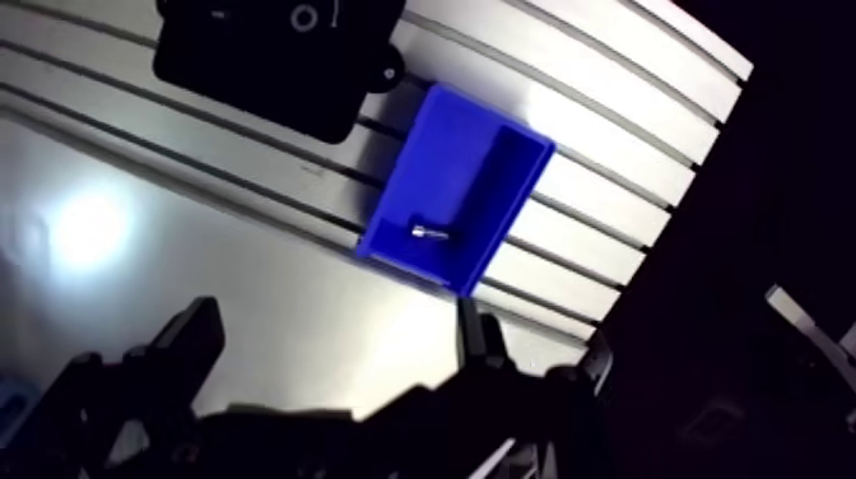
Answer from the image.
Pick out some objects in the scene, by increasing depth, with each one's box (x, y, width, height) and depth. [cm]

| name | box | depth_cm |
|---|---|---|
| blue plastic bin | [357, 84, 198, 213] | 43.2 |
| metal bolt | [411, 224, 39, 16] | 45.0 |

